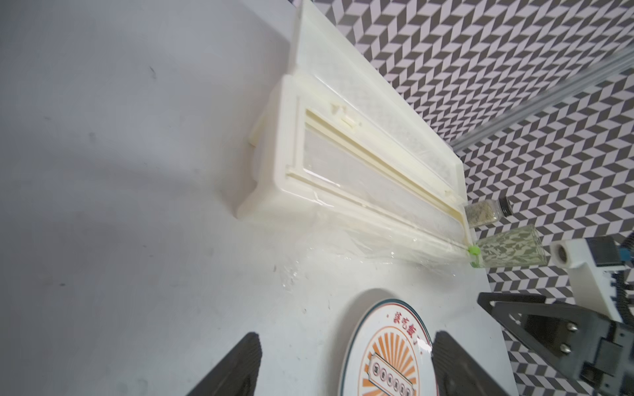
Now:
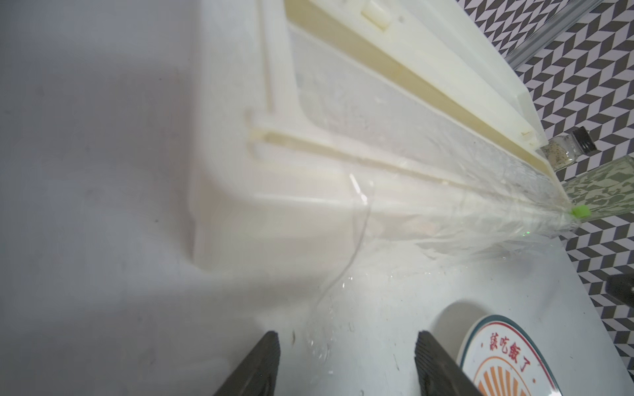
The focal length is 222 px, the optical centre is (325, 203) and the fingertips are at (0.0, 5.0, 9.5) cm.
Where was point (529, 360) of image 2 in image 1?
[421, 339]
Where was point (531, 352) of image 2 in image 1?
[423, 334]
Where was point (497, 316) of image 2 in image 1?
[405, 305]
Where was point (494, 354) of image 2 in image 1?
[395, 325]
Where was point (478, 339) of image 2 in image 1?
[386, 311]
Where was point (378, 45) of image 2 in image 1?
[346, 134]
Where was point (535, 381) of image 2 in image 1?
[422, 354]
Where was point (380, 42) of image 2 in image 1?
[348, 133]
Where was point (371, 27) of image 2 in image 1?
[346, 126]
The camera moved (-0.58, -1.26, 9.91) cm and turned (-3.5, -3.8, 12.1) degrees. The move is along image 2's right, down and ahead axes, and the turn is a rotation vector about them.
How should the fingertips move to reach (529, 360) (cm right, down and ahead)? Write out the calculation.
Same point in image 1: (421, 339)
Lens distortion: small
Without the rotation = (421, 339) rotated by (3.5, 3.8, -12.1) degrees = (461, 301)
Disparity in x = 461 − 529 = -68 px
Pixels from centre = 461 − 325 = 136 px
Depth = (focal length × move right − pixels from centre × move ahead) / disparity = (222 × (-0.58) − 136 × 9.91) / (-68) = (-128.76 − 1347.76) / (-68) = -1476.52 / (-68) = 21.7 cm
Right of the camera ≈ 20.0 cm
Down from the camera ≈ 14.4 cm
Offset = (right, down, depth) − fingertips = (20.0, 14.4, 21.7) − (0.0, 5.0, 9.5) = (20.0, 9.4, 12.2) cm
If I closed now, would that point be between the fingertips? no
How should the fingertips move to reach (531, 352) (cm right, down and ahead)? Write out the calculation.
Same point in image 1: (423, 334)
Lens distortion: small
Without the rotation = (423, 334) rotated by (3.5, 3.8, -12.1) degrees = (462, 296)
Disparity in x = 462 − 531 = -69 px
Pixels from centre = 462 − 325 = 137 px
Depth = (focal length × move right − pixels from centre × move ahead) / disparity = (222 × (-0.58) − 137 × 9.91) / (-69) = (-128.76 − 1357.67) / (-69) = -1486.43 / (-69) = 21.5 cm
Right of the camera ≈ 20.0 cm
Down from the camera ≈ 13.5 cm
Offset = (right, down, depth) − fingertips = (20.0, 13.5, 21.5) − (0.0, 5.0, 9.5) = (20.0, 8.5, 12.0) cm
If I closed now, would that point be between the fingertips? no
